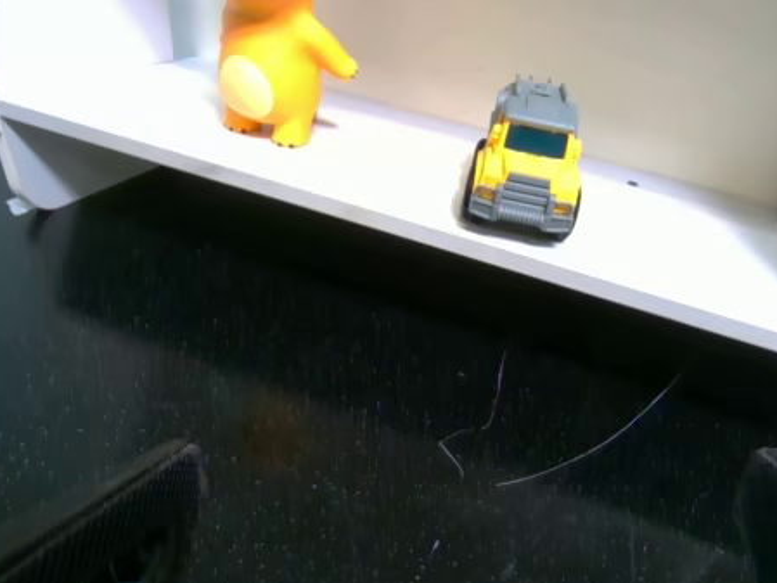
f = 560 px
Q1. Assuming x increases rightward, does the yellow truck have a smaller x-coordinate than the image's centre pixel?
A1. no

Q2. If a vertical crop line were drawn between the yellow truck and the orange toy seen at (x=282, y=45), which side, right or left, should you keep to retain the orange toy?
A2. left

Q3. If the image is revealed gradually from the bottom up, which of the orange toy or the yellow truck appears last?
A3. the orange toy

Q4. If you cropped rows off the bottom of the photo one at a time, which of the orange toy or the yellow truck would disappear first?
A4. the yellow truck

